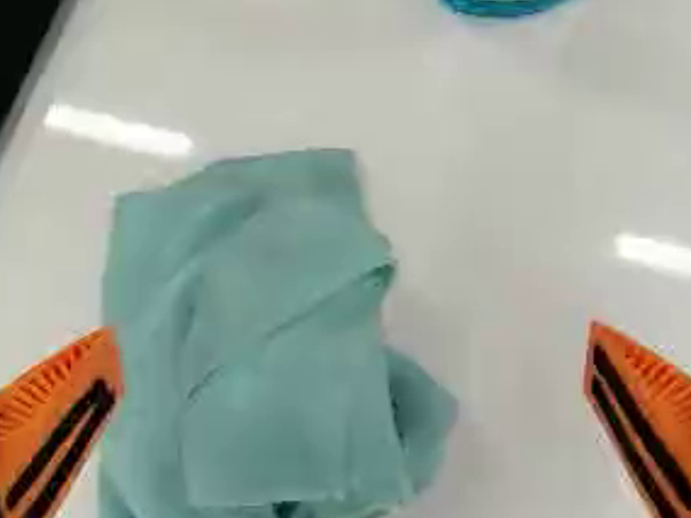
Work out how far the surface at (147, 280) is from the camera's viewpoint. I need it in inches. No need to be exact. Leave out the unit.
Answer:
12
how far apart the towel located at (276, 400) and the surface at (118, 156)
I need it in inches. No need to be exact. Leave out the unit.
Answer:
7
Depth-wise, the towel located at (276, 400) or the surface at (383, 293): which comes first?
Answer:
towel located at (276, 400)
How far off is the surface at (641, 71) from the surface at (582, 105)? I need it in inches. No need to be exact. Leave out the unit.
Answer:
2
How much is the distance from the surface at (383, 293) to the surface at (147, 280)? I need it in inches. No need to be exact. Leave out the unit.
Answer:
5
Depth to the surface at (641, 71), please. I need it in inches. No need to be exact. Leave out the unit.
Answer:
15
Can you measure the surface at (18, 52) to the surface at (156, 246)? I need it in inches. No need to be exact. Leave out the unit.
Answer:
6
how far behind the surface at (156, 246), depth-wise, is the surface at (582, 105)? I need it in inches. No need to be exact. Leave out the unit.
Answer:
2
